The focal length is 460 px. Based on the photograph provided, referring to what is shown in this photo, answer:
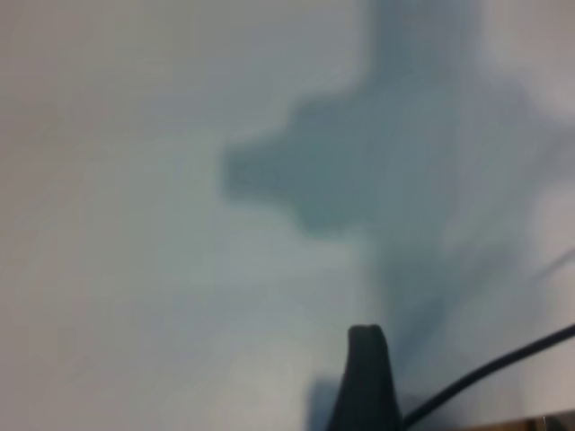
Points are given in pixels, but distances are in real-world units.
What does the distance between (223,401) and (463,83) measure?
235 millimetres

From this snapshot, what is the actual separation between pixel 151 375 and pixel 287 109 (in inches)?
6.91

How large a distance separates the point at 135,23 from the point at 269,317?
0.636 ft

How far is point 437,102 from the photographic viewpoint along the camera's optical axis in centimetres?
28.0

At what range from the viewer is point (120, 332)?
26.9 cm

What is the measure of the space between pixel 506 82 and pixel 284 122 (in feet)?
0.45

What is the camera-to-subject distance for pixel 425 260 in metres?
0.27

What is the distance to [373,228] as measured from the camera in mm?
273

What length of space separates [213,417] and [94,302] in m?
0.10

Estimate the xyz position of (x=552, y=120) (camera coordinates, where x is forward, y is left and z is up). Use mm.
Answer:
(278, -156, 51)

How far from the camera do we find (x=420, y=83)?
0.923ft

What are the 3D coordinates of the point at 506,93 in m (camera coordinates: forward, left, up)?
(0.280, -0.130, 0.067)

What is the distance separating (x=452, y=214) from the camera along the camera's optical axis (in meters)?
0.27

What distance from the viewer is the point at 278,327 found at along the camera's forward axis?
26.9cm

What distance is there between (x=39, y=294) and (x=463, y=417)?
0.833 ft

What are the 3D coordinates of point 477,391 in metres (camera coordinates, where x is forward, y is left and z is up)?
(0.264, -0.106, -0.106)

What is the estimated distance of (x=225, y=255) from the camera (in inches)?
10.73

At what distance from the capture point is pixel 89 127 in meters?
0.28
